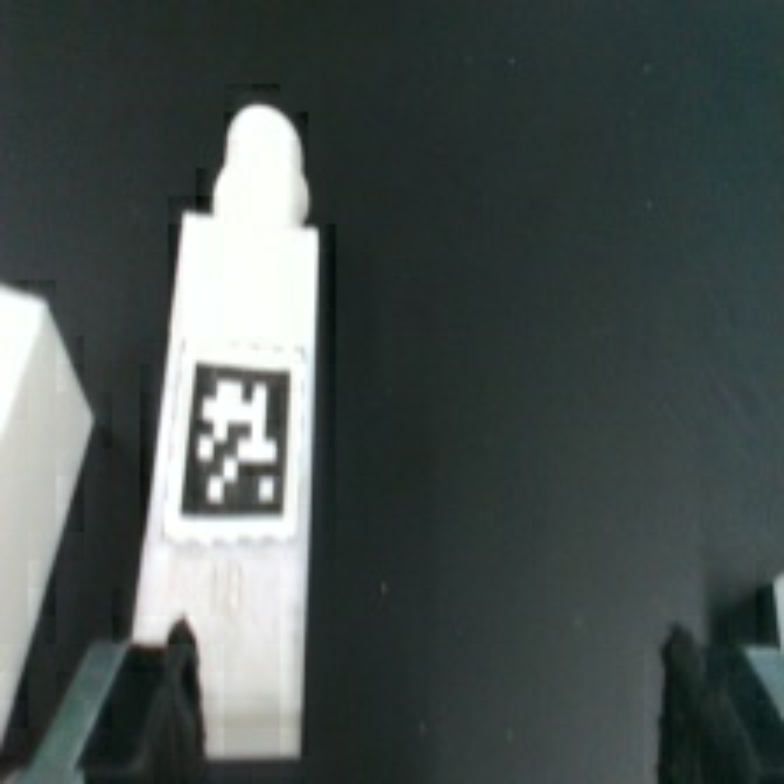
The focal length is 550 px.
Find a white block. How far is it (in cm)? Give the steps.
Pixel: (225, 540)
Endpoints: (160, 427), (310, 433)
Size in the image = sqrt((310 - 160)**2 + (433 - 427)**2) = 150 px
Actual size ~ 3.0 cm
Distance from the camera = focal length * actual size / size in the image = 550 * 3.0 / 150 = 11.0 cm
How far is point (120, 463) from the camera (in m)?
0.138
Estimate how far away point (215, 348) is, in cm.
11.8
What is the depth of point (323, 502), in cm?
14.3
